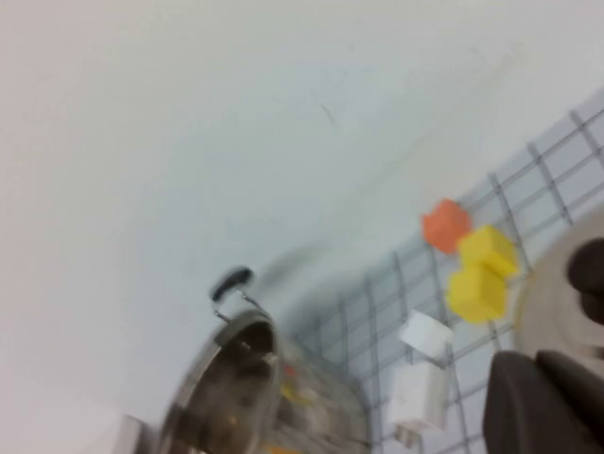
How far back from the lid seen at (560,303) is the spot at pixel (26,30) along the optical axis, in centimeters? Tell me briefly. Close to 13.0 cm.
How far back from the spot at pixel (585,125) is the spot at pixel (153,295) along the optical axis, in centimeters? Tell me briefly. Close to 21.5 cm.
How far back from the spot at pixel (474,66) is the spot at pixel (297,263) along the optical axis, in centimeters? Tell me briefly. Close to 16.9 cm.
